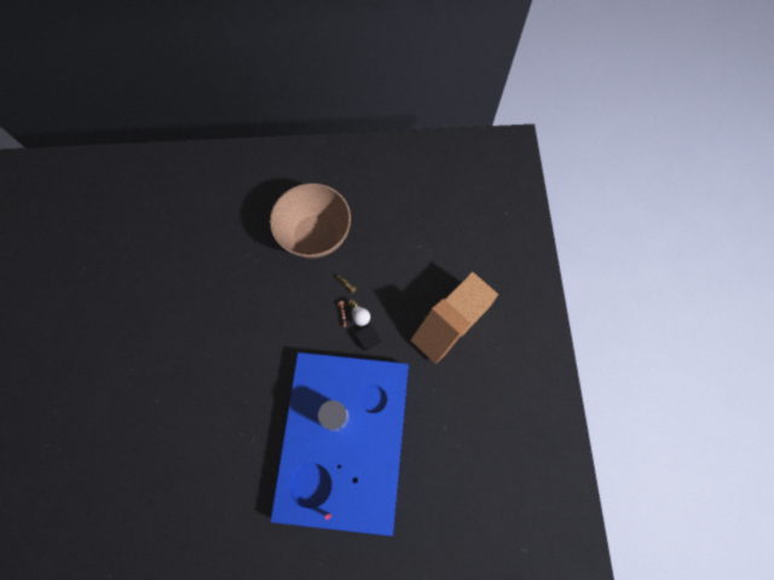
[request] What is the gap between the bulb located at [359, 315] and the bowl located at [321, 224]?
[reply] Around 2.9 in
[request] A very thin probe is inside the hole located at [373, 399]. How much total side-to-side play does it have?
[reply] Around 1.5 in
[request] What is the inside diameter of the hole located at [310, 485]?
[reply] Around 2.1 in
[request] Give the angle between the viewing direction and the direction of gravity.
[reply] Around 18 degrees
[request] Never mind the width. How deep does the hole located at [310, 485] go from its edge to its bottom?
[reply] Around 0.7 in
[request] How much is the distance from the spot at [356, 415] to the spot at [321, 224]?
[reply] Around 11.5 in
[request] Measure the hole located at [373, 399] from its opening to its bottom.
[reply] Around 0.4 in
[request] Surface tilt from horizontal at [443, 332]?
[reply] Around 62 degrees
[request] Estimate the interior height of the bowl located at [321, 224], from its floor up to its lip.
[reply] Around 2.0 in
